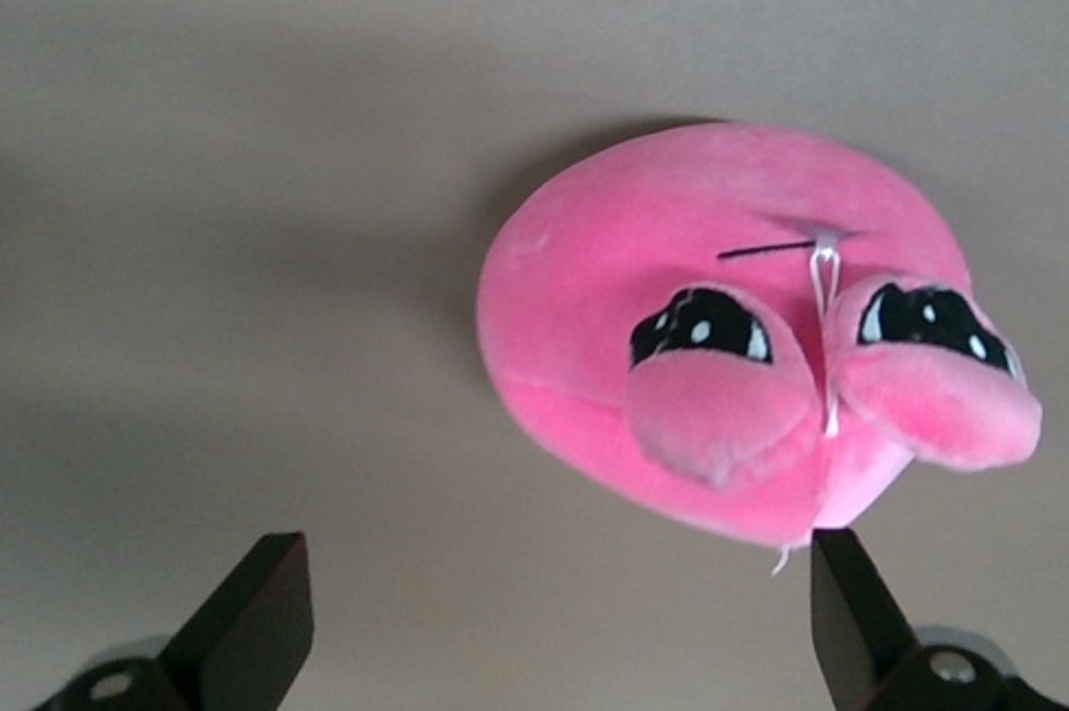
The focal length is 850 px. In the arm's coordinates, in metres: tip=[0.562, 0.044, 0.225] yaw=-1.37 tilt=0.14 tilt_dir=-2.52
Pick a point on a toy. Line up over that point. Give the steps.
Toy: at (635, 297)
Going straight down, the gripper lands at: (559, 331)
Gap right in the picture ≈ 0.024 m
Gap up in the picture ≈ 0.016 m
Picture right, in the arm's axes = (cos(yaw), sin(yaw)) = (cos(-1.37), sin(-1.37)) = (0.199, -0.980)
Picture up, in the arm's axes = (-sin(yaw), cos(yaw)) = (0.980, 0.199)
Move = gap right × picture right + gap up × picture up = 0.024 × (0.199, -0.980) + 0.016 × (0.980, 0.199) = (0.020, -0.020) m
Target = tip + move = (0.562, 0.044) + (0.020, -0.020) = (0.582, 0.024) m
Length of the move = √(0.020² + (-0.020)²) = 0.028 m
Lined up before moving (within 0.02 m)? 0.028 ≥ 0.02, so no
